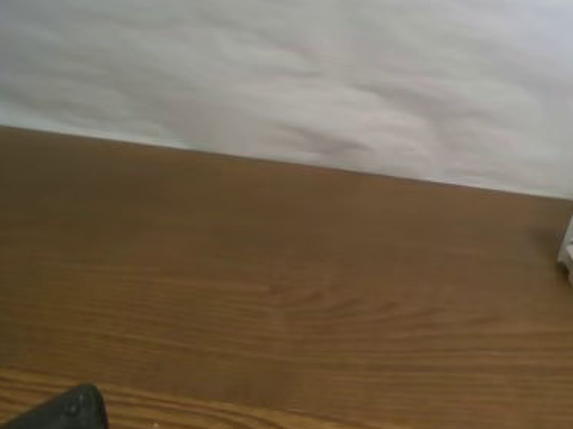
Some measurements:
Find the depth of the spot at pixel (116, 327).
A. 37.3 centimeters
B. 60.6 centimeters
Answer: A
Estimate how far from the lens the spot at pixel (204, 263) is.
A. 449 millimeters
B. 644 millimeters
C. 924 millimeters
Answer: A
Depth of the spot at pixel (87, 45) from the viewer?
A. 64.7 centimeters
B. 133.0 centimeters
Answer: A
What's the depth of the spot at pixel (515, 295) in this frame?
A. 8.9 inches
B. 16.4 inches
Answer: B
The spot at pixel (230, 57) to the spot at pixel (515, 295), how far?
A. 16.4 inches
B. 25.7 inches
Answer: A
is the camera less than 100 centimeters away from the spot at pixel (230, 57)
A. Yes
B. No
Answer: A
